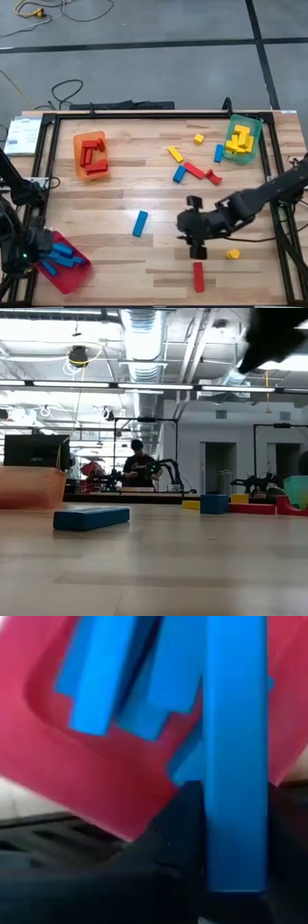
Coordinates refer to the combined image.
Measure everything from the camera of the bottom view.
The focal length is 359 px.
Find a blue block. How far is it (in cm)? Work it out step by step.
Position in the image: (234, 721)
Opposite edges: (203, 732), (267, 732)
Size in pixels = 267 - 203 = 64 px
True size ~ 1.5 cm
Distance from the camera = focal length * true size / size in pixels = 359 * 1.5 / 64 = 8.4 cm
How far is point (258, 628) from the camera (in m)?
0.084
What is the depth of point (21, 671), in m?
0.183
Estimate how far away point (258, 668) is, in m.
0.084
